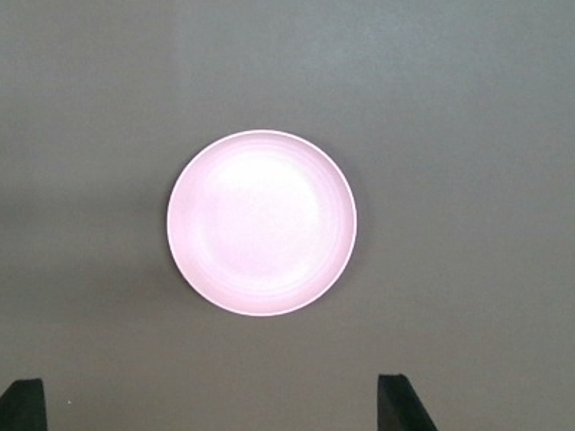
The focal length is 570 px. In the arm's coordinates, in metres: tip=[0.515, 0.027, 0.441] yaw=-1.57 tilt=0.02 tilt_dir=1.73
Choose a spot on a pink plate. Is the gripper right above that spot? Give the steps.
Pink plate: at (261, 206)
Going straight down, the gripper lands at: (244, 190)
Offset right in the image ≈ 0.018 m
Offset up in the image ≈ -0.018 m
Image right, in the arm's axes = (cos(yaw), sin(yaw)) = (cos(-1.57), sin(-1.57)) = (0.001, -1.000)
Image up, in the arm's axes = (-sin(yaw), cos(yaw)) = (1.000, 0.001)
Move = offset right × image right + offset up × image up = 0.018 × (0.001, -1.000) + (-0.018) × (1.000, 0.001) = (-0.018, -0.018) m
Target = tip + move = (0.515, 0.027) + (-0.018, -0.018) = (0.497, 0.009) m
Length of the move = √((-0.018)² + (-0.018)²) = 0.025 m
Lined up (within 0.02 m)? 0.025 ≥ 0.02, so no
